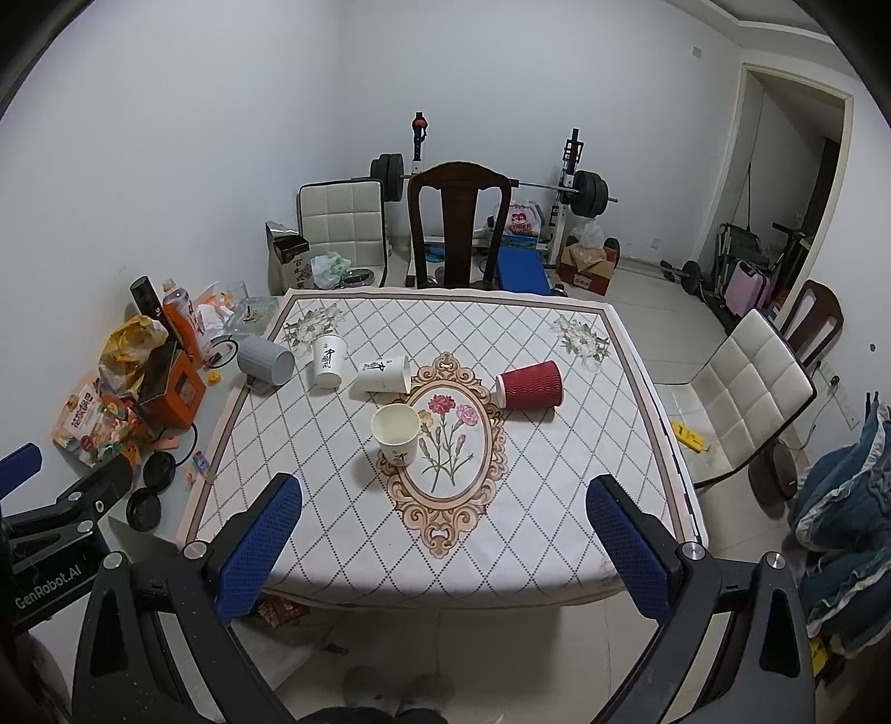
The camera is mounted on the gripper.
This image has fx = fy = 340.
To correct an aim that landed on the white paper cup at pixel [394, 423] when the red ribbed paper cup at pixel [530, 388] was the target, which way in the image should it move, right or left?
Right

Once the image is turned upside down by a half-turn rotation, is the white paper cup at pixel [394, 423] on the left or right of the red ribbed paper cup at pixel [530, 388]?
Right

